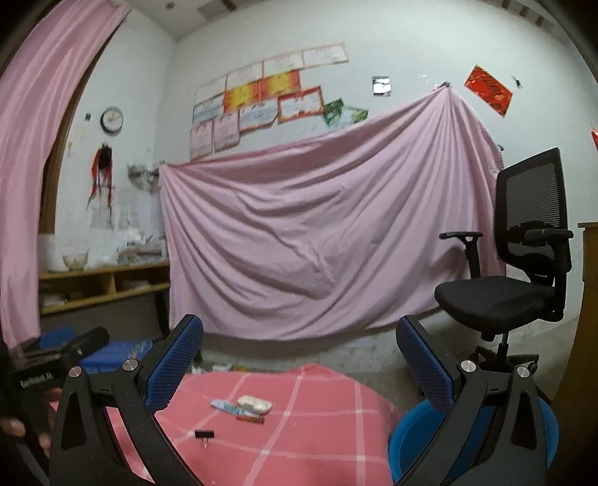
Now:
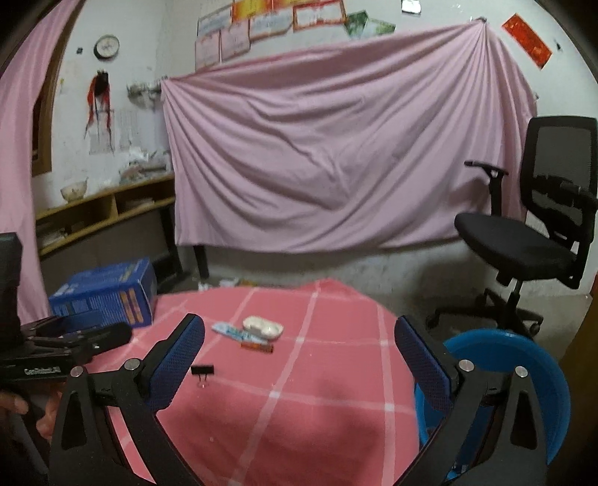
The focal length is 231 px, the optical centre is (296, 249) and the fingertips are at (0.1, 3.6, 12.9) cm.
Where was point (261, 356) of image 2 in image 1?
[253, 426]
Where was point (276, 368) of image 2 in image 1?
[266, 434]
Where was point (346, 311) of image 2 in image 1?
[327, 389]
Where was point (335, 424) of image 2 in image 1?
[316, 471]
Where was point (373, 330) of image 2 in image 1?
[350, 403]
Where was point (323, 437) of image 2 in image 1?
[306, 481]
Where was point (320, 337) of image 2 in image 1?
[303, 410]
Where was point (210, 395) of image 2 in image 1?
[211, 453]
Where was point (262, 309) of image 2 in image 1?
[254, 390]
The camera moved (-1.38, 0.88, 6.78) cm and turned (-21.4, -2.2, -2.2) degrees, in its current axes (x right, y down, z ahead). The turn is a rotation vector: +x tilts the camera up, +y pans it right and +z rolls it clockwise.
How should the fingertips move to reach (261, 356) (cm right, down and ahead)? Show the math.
In image 1: (253, 426)
Lens distortion: too large to triangulate
Depth ~ 24.7 cm
Right of the camera ~ -4.2 cm
Down from the camera ~ 12.5 cm
Offset = (right, down, depth) - fingertips = (-4.2, 12.5, 24.7) - (0.1, 3.6, 12.9) = (-4.3, 8.9, 11.8) cm
Between the fingers? no
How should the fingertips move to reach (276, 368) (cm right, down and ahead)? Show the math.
In image 1: (266, 434)
Lens distortion: too large to triangulate
Depth ~ 22.4 cm
Right of the camera ~ -2.2 cm
Down from the camera ~ 12.8 cm
Offset = (right, down, depth) - fingertips = (-2.2, 12.8, 22.4) - (0.1, 3.6, 12.9) = (-2.3, 9.2, 9.5) cm
Between the fingers? no
